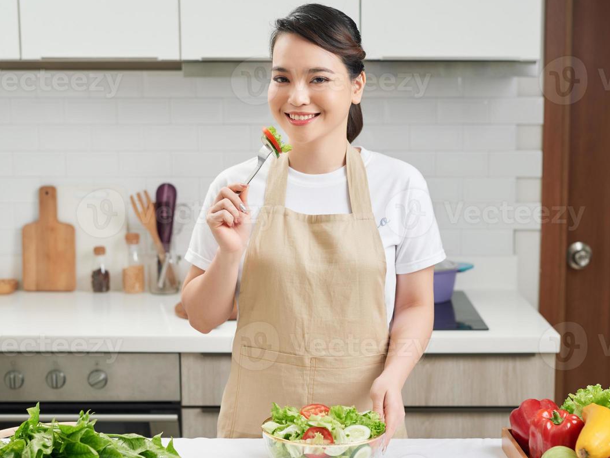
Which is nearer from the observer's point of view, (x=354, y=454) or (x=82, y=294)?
(x=354, y=454)

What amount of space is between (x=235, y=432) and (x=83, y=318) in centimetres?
93

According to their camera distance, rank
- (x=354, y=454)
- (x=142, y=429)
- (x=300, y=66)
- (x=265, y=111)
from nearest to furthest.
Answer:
(x=354, y=454), (x=300, y=66), (x=142, y=429), (x=265, y=111)

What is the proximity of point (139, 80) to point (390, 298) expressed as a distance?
1518 mm

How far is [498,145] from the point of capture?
2.91m

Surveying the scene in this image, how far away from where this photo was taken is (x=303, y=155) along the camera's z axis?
71.0 inches

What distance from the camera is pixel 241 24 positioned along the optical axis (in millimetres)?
2476

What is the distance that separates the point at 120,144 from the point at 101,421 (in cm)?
107

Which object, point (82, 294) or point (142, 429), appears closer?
point (142, 429)

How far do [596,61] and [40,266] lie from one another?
2.19 metres

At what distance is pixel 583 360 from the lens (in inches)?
117

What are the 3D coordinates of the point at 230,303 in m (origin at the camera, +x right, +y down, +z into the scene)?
(-0.17, 0.17, 1.74)

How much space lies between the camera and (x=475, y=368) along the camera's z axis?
2.35m

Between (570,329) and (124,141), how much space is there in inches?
72.1

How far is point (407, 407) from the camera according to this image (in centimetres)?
236

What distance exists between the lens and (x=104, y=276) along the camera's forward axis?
9.57 feet

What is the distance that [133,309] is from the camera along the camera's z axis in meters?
2.66

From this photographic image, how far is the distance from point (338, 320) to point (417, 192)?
347 millimetres

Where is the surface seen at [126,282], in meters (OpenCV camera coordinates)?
(-0.67, 0.20, 2.89)

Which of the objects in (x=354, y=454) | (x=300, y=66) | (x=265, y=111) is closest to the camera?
(x=354, y=454)

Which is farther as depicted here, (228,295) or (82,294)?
(82,294)

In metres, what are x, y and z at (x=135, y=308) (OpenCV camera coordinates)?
(-0.58, 0.27, 2.67)

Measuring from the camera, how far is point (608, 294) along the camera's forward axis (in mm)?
2960
